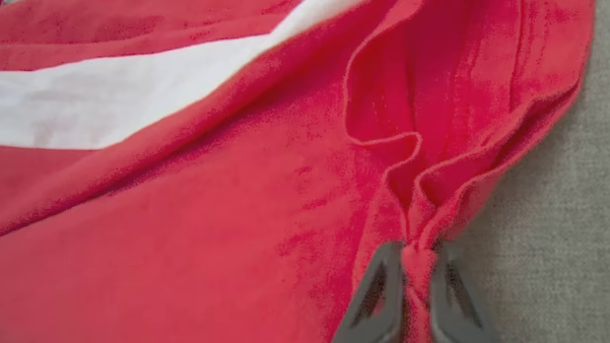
As far as I can tell, pixel column 467, row 14 is 5 inches from the camera.
Measured from the camera, pixel column 43, row 127 sits behind pixel column 443, row 13 by 3 inches.
The camera is separated from pixel column 57, row 150 by 8 inches.
From the viewpoint of this photo, pixel column 79, row 289 is 7 inches away.
The camera's distance to pixel column 38, row 213 comes out to 7 inches.
Along the camera's viewing axis, pixel column 189, row 34 is 8 inches out.
Taking depth into account, pixel column 38, row 213 and pixel column 57, row 150 are 1 inch apart.
